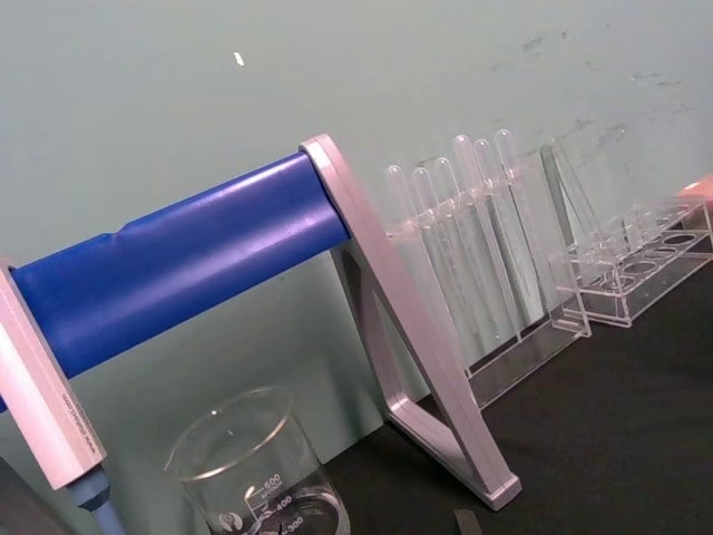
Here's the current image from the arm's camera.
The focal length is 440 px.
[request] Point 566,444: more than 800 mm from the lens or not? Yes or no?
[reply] No.
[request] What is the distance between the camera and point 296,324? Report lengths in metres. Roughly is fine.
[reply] About 0.46 m.
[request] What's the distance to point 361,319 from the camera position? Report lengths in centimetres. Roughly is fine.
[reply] About 42 cm.
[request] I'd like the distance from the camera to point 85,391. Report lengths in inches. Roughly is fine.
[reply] About 15 in.
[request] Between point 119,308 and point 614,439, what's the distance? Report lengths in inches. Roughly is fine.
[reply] About 16 in.
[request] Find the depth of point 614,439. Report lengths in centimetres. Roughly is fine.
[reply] About 37 cm.
